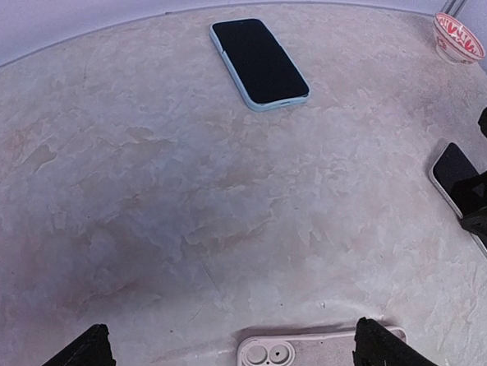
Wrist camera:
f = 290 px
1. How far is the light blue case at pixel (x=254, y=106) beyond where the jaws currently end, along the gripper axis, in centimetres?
around 23.3 cm
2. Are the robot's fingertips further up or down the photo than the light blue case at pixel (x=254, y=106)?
down
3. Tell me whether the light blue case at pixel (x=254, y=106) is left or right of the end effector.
right
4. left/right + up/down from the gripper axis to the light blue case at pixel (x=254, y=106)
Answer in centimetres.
right: 2.6 cm, up: 4.5 cm
